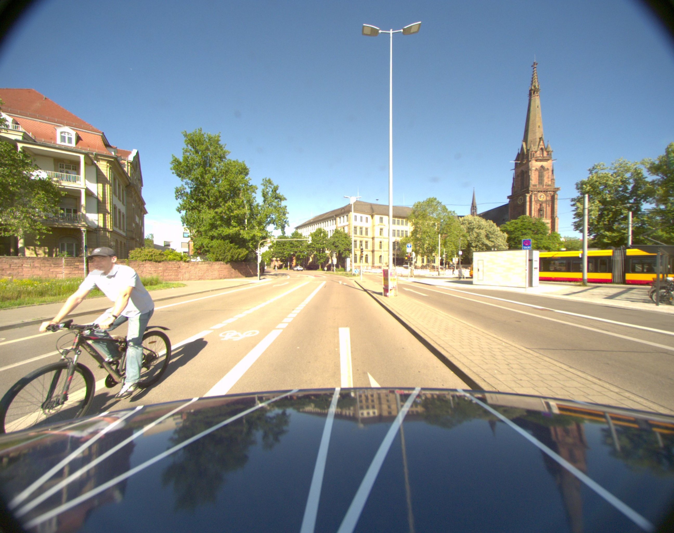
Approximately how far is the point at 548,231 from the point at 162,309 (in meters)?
103

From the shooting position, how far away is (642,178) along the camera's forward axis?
39.7m

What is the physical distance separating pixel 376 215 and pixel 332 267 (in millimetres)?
23335

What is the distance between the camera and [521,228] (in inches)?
3103

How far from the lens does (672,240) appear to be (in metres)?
35.2

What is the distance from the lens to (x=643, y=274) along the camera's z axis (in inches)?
780

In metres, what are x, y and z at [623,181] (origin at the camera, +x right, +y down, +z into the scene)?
(51.50, -15.85, 42.73)

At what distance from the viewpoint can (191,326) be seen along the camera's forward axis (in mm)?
7196

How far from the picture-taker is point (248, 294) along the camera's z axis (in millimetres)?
15334

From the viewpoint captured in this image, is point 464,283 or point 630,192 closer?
point 464,283

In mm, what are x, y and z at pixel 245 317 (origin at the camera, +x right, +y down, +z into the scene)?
(-3270, 1698, 8337)

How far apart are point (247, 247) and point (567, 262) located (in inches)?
1458

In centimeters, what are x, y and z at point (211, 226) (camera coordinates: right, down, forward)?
(-1729, -578, 3219)

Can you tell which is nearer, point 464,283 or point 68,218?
point 464,283

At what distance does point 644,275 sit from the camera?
19.8 meters

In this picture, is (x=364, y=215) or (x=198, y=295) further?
(x=364, y=215)

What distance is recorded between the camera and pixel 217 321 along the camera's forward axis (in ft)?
25.9

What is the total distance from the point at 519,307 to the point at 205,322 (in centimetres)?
1229

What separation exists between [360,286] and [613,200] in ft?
167

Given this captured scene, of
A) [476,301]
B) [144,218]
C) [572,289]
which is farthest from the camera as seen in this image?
[144,218]

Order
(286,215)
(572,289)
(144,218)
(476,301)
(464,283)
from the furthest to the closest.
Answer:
(144,218) → (286,215) → (464,283) → (572,289) → (476,301)

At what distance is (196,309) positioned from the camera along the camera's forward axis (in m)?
10.1

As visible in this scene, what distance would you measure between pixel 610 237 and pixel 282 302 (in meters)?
58.4
